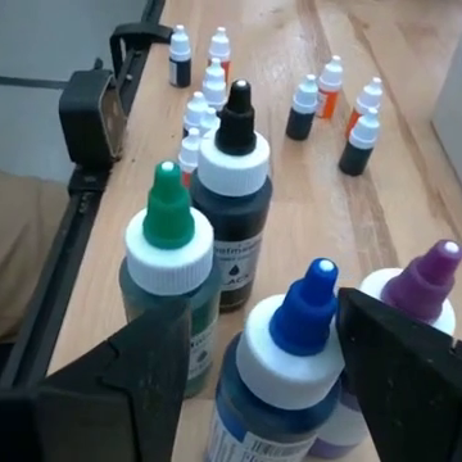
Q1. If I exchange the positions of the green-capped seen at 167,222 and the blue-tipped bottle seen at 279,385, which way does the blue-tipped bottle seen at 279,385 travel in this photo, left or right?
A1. left

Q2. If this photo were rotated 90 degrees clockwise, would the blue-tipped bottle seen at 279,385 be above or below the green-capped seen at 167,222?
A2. below

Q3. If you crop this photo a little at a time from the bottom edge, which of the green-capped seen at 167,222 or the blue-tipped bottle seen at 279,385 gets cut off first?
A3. the blue-tipped bottle

